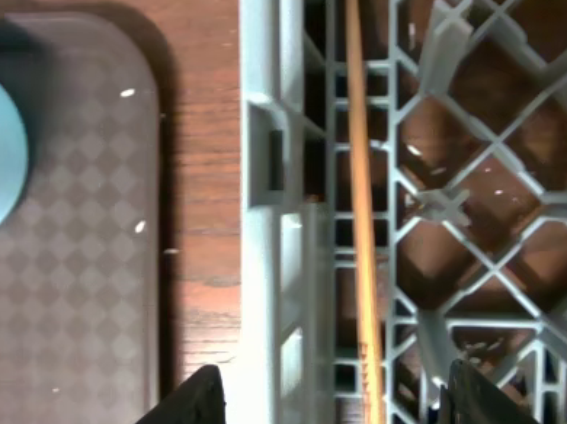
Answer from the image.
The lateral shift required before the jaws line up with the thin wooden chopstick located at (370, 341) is 18 mm right.
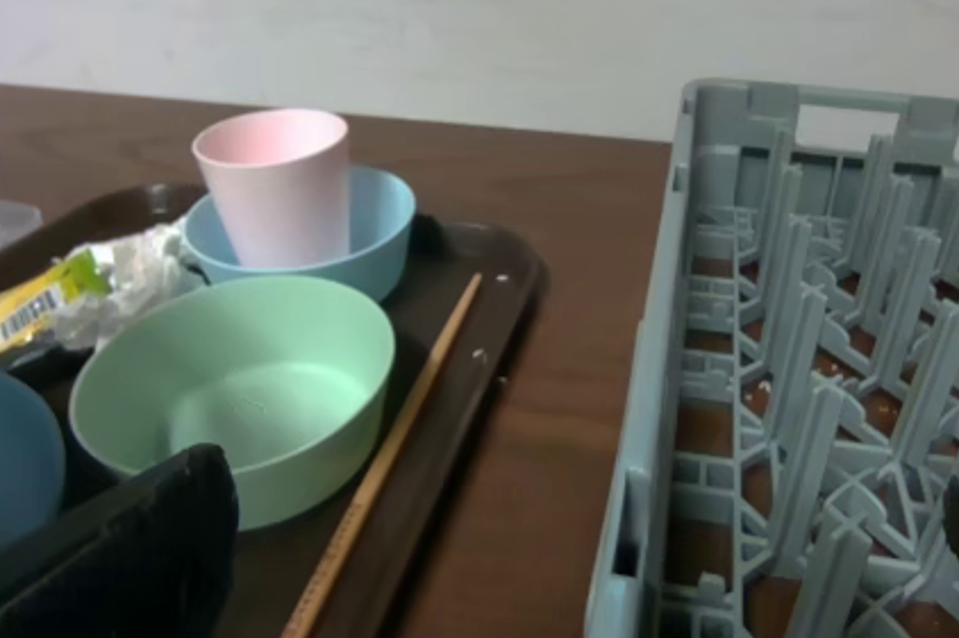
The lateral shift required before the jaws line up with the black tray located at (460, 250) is 76 mm left.
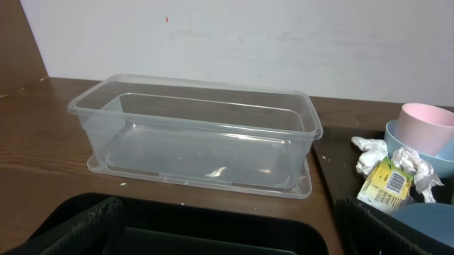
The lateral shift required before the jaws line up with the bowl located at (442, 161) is 299 mm right.
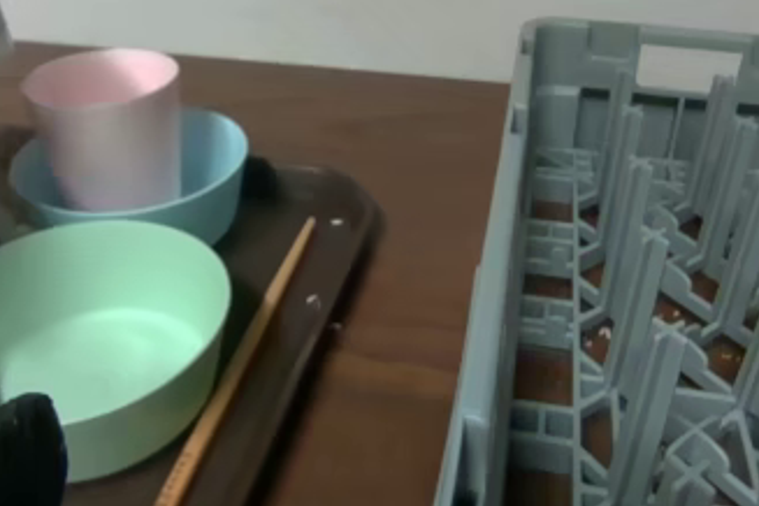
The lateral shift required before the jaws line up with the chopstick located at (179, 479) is 88 mm left.
